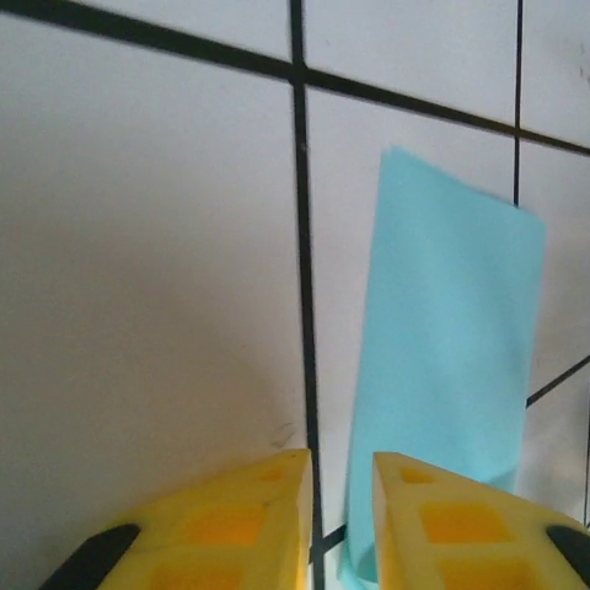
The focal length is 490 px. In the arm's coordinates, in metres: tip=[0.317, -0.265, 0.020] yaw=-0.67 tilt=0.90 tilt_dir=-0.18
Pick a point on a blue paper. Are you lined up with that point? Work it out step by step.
Blue paper: at (456, 255)
Spot straight below the gripper: (300, 458)
Error right in the picture ≈ 0.060 m
Error up in the picture ≈ 0.042 m
Picture right, in the arm's axes = (cos(yaw), sin(yaw)) = (cos(-0.67), sin(-0.67)) = (0.784, -0.621)
Picture up, in the arm's axes = (-sin(yaw), cos(yaw)) = (0.621, 0.784)
Move = error right × picture right + error up × picture up = 0.060 × (0.784, -0.621) + 0.042 × (0.621, 0.784) = (0.073, -0.004) m
Goal = tip + move = (0.317, -0.265) + (0.073, -0.004) = (0.390, -0.269) m
Length of the move = √(0.073² + (-0.004)²) = 0.073 m
Lined up (within 0.02 m)? 0.073 ≥ 0.02, so no
